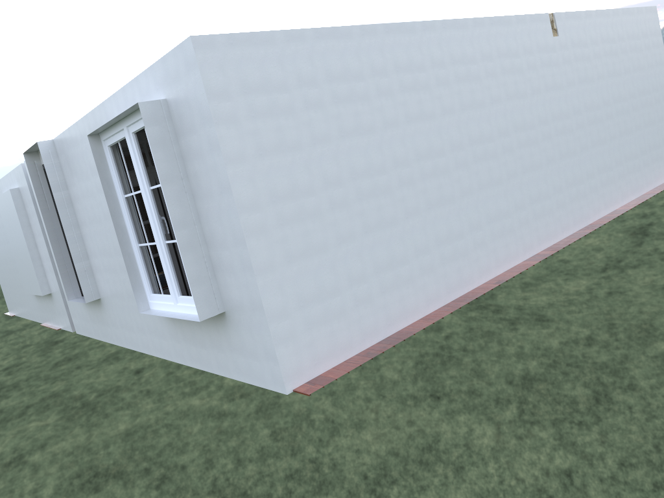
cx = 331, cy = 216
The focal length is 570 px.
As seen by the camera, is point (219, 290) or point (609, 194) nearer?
point (219, 290)

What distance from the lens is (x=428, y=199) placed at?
239 inches

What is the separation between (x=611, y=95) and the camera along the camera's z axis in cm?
889

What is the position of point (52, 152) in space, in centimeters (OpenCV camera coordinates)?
(-387, -89, 793)

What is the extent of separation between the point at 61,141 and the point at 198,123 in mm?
3869

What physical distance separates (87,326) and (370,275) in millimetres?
5702

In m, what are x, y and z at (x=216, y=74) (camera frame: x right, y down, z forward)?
(-0.93, -1.15, 4.62)

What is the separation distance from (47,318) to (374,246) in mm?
8458

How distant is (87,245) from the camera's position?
799cm

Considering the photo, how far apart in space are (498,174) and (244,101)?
350cm

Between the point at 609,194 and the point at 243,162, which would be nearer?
the point at 243,162

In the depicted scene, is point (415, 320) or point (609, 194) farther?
point (609, 194)

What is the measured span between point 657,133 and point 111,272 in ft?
29.6

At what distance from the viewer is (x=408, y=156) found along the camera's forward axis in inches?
234

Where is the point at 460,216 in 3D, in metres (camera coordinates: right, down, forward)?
(1.43, 0.00, 6.38)

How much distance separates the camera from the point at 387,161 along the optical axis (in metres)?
5.74

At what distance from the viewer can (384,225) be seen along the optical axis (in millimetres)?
5652

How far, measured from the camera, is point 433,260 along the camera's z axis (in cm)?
605

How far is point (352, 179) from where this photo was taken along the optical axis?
5434mm

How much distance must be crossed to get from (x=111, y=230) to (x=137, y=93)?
7.32ft

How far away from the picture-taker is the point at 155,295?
6186 millimetres

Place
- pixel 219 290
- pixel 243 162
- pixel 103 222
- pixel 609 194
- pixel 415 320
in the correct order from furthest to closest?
pixel 609 194, pixel 103 222, pixel 415 320, pixel 219 290, pixel 243 162

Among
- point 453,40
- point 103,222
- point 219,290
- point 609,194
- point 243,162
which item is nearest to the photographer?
point 243,162
